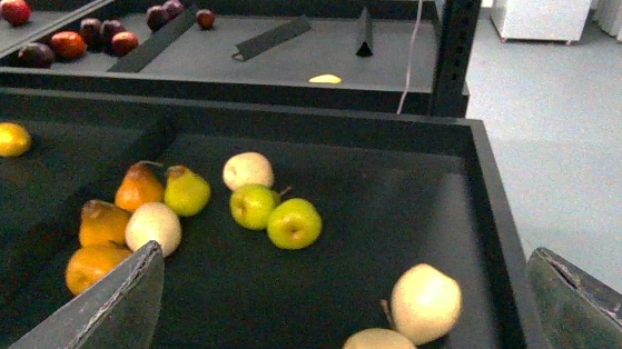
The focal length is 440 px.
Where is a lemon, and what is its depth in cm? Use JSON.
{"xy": [8, 139], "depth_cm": 85.4}
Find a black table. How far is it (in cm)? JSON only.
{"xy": [442, 211], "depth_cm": 72.7}
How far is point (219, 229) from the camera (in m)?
0.694
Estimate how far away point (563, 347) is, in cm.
8.8
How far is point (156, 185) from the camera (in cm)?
72.3
